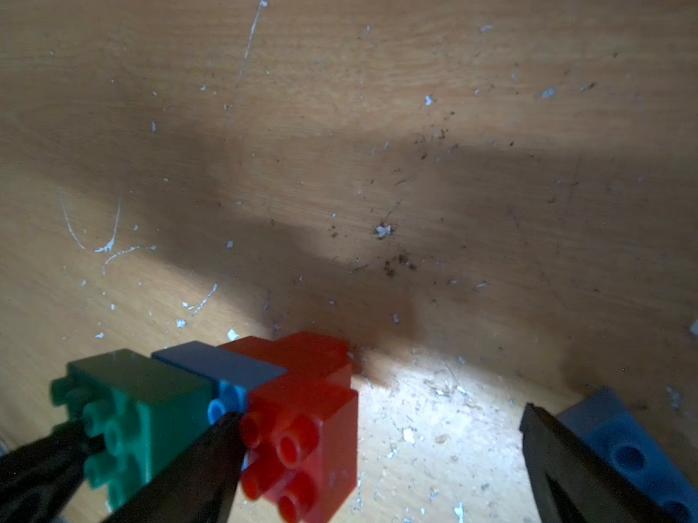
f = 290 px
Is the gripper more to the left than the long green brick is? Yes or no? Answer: no
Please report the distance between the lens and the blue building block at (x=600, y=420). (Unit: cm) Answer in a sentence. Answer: It's about 9.4 cm away.
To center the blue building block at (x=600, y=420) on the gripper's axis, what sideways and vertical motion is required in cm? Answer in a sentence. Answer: Translate 7.2 cm right and 0.3 cm up.
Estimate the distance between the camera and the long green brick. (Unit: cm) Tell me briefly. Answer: Approximately 8.4 cm.
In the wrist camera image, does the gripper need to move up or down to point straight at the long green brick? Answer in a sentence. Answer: Go up.
